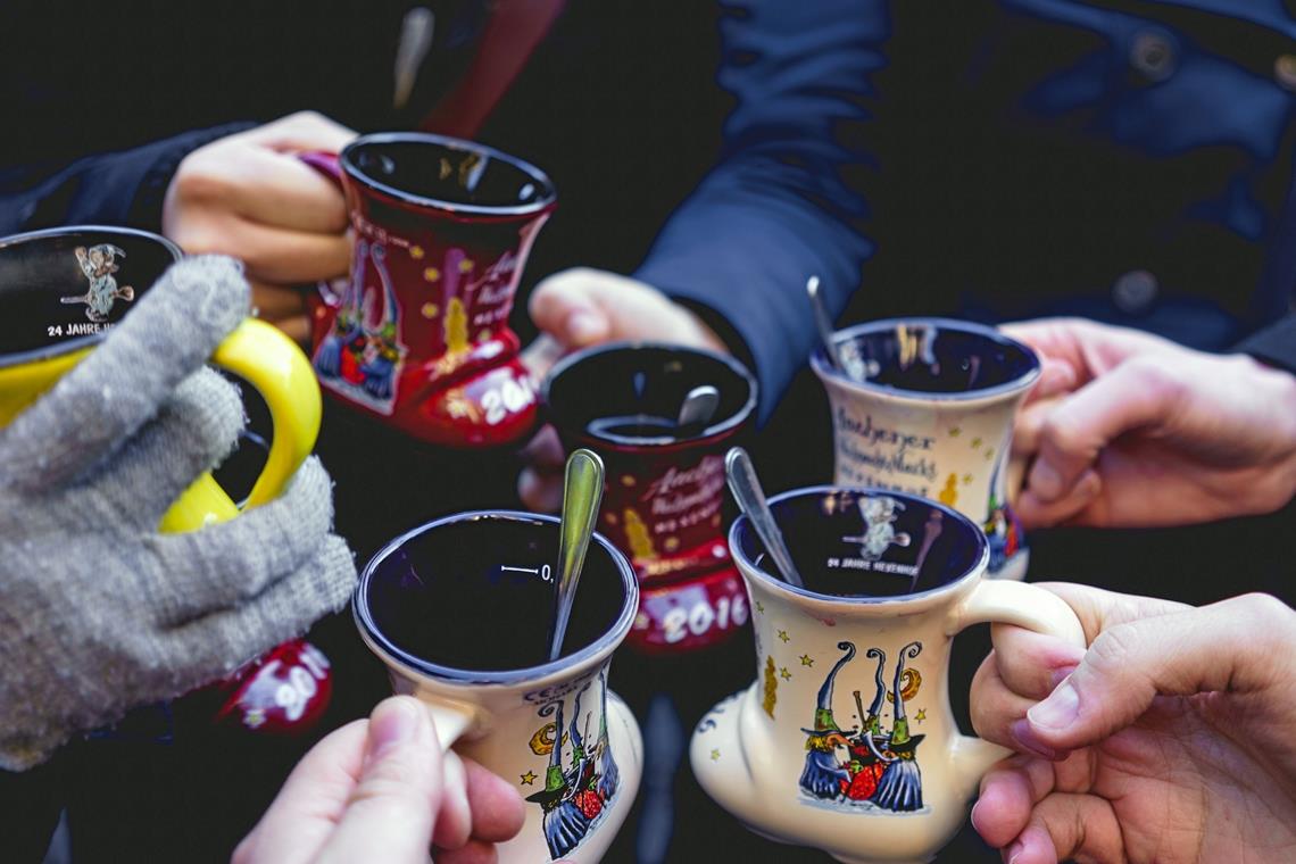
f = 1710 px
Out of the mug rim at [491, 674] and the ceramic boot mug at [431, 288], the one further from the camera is the ceramic boot mug.
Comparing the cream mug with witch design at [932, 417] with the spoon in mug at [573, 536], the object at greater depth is the cream mug with witch design.
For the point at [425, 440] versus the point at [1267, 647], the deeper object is the point at [425, 440].
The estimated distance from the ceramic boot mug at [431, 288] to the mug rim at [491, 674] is 0.177 m.
